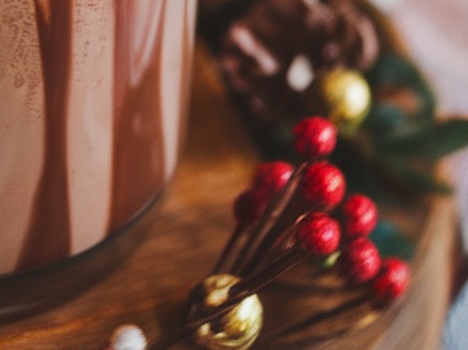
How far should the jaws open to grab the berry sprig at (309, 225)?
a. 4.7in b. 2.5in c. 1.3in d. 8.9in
c
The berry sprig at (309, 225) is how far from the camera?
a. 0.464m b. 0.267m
a
